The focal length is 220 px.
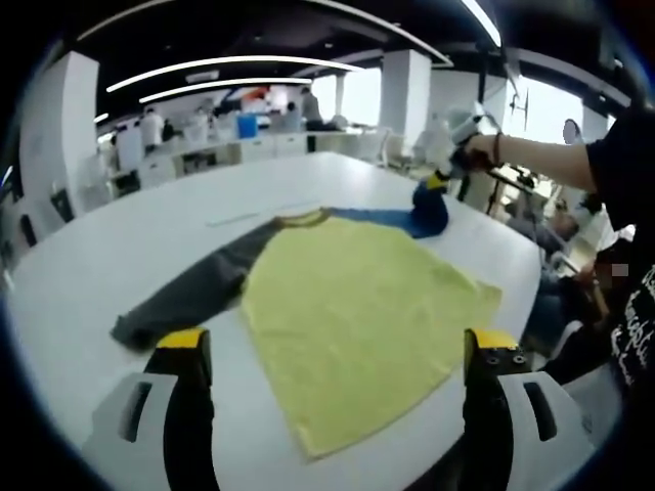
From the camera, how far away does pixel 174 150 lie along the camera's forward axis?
170.0cm

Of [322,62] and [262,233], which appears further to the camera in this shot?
[322,62]

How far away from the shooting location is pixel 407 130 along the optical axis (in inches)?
149.34

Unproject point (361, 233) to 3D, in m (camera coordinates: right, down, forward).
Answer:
(0.053, -0.013, 0.438)

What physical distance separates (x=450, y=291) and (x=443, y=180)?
23.2 centimetres

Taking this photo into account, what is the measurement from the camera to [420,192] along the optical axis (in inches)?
18.21

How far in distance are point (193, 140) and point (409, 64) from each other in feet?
13.267

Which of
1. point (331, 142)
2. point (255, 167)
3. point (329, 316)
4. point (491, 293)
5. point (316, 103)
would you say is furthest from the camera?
point (316, 103)

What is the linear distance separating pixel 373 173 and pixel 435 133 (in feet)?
14.353

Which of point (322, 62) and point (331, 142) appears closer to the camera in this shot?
point (331, 142)

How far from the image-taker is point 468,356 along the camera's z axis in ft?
0.274

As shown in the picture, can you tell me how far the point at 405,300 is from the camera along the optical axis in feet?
0.965

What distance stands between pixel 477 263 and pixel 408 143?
4.289 m

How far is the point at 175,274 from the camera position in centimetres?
30.3

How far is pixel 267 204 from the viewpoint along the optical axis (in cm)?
55.2

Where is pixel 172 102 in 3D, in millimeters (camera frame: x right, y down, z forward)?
(-4335, -3660, 3654)

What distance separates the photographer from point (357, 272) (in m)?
0.340

